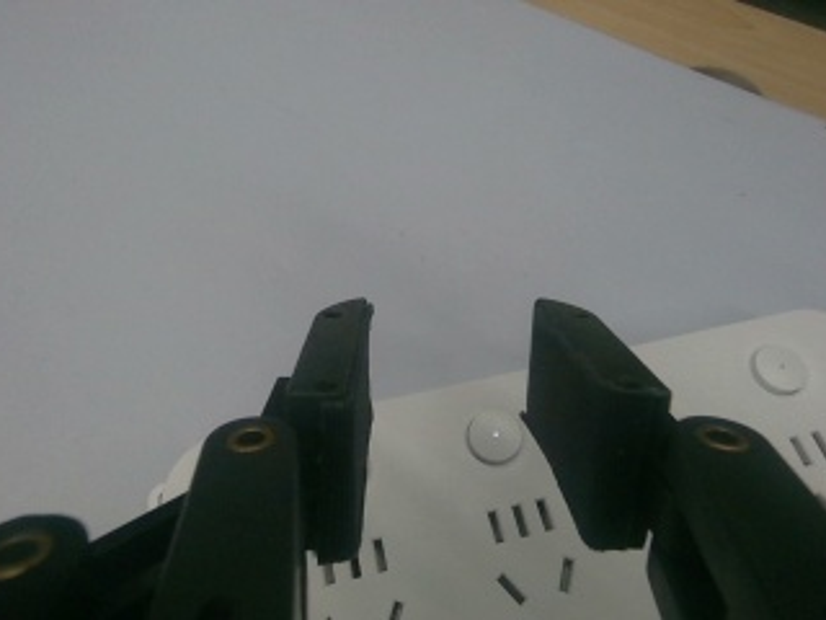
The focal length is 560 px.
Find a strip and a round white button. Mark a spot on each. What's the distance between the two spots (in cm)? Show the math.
Strip: pixel (711, 381), depth ≈ 15.6 cm
Round white button: pixel (494, 435), depth ≈ 14.9 cm
Difference in the image plane ≈ 6.4 cm
Depth difference = 15.6 − 14.9 = 0.7 cm
Total distance = √(difference in the image plane² + depth difference²) = √(6.4² + 0.7²) = 6.4 cm
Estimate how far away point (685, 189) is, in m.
0.229
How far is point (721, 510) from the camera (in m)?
0.057
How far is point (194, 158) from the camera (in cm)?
23.8
